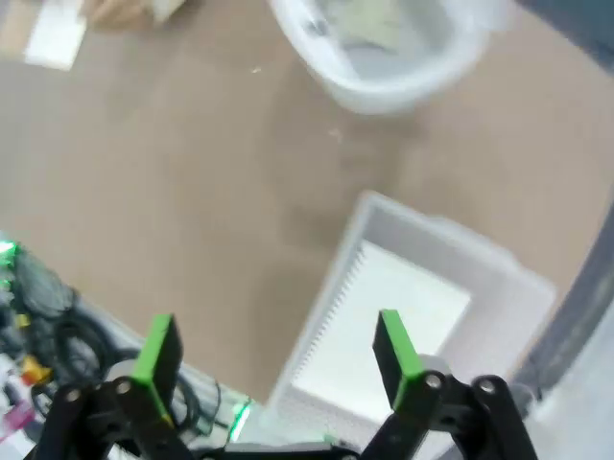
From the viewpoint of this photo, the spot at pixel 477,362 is 34.4 cm away.
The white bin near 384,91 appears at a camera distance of 21.2 cm.
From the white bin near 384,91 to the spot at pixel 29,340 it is 95.4 cm.
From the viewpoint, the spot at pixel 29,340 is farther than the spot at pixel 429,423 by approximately 57.9 cm.
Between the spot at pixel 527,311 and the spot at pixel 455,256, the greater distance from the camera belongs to the spot at pixel 455,256.
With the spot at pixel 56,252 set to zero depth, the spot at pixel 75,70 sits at -7.5 cm.
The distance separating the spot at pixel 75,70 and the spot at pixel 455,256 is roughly 54.9 cm.
